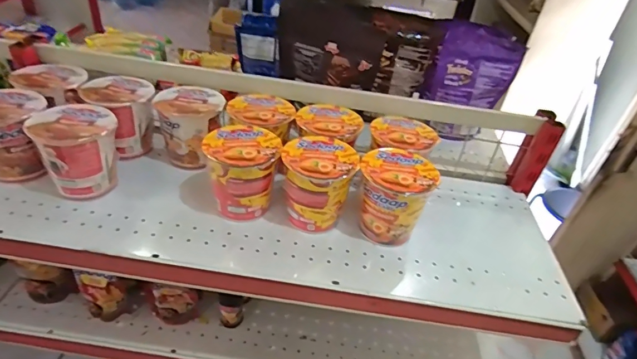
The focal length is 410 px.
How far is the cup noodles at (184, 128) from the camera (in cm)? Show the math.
Opposite edges: (188, 85), (188, 169)
Real size ≈ 14.4 cm
Size in pixels = 169 - 85 = 84 px
Depth = focal length * real size / size in pixels = 410 * 14.4 / 84 = 70.3 cm
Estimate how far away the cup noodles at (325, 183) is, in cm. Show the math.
Opposite edges: (319, 135), (319, 232)
Real size ≈ 14.5 cm
Size in pixels = 232 - 135 = 97 px
Depth = focal length * real size / size in pixels = 410 * 14.5 / 97 = 61.3 cm
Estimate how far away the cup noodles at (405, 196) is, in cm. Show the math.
Opposite edges: (397, 148), (397, 245)
Real size ≈ 14.4 cm
Size in pixels = 245 - 148 = 97 px
Depth = focal length * real size / size in pixels = 410 * 14.4 / 97 = 60.9 cm
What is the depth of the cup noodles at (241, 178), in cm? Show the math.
Opposite edges: (241, 124), (241, 221)
Real size ≈ 14.4 cm
Size in pixels = 221 - 124 = 97 px
Depth = focal length * real size / size in pixels = 410 * 14.4 / 97 = 60.9 cm
